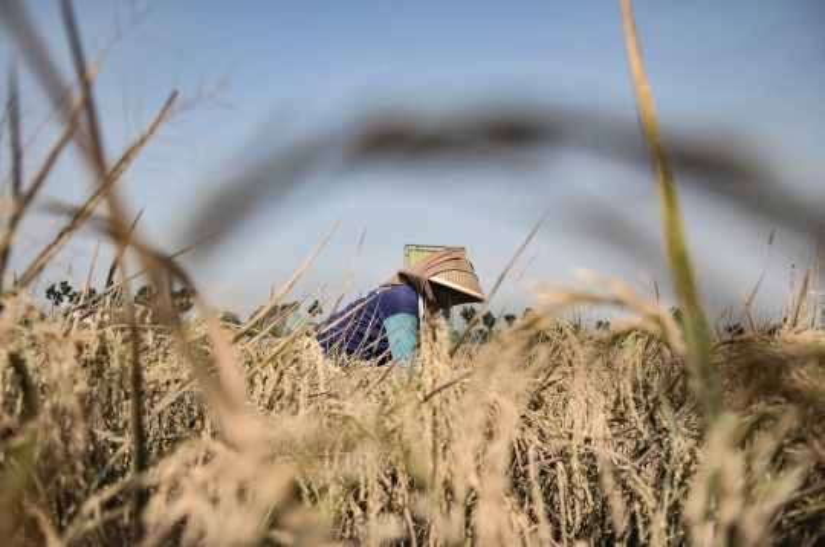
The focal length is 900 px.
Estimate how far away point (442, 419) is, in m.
2.026
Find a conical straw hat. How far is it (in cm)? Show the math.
Pixel: (460, 283)
Edges: (436, 274), (483, 292)
Size in pixels = √((483 - 436)² + (292 - 274)²) = 50 px
Real size ≈ 27.1 cm
Depth = focal length · real size / size in pixels = 900 · 27.1 / 50 = 487.8 cm
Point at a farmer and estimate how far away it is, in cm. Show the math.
Pixel: (401, 309)
Edges: (324, 352), (471, 266)
Size in pixels = √((471 - 324)² + (352 - 266)²) = 170 px
Real size ≈ 87.7 cm
Depth = focal length · real size / size in pixels = 900 · 87.7 / 170 = 464.3 cm
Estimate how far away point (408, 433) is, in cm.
206.5
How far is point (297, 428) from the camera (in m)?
2.095
